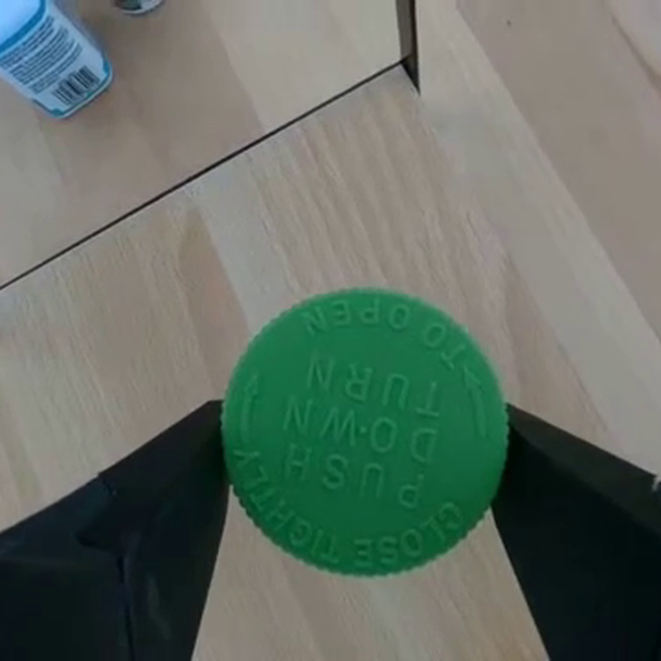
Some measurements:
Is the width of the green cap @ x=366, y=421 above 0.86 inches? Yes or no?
yes

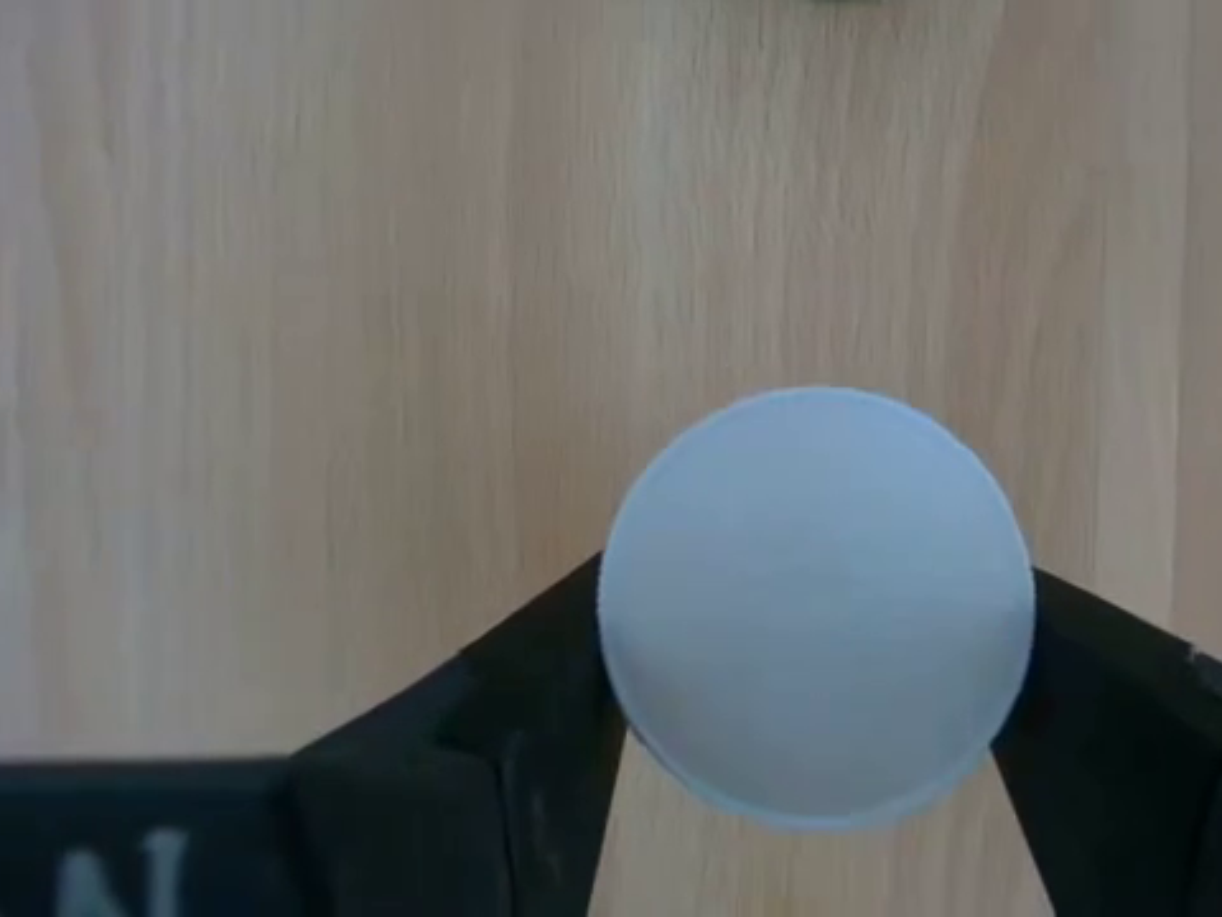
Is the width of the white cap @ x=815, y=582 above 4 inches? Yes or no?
no

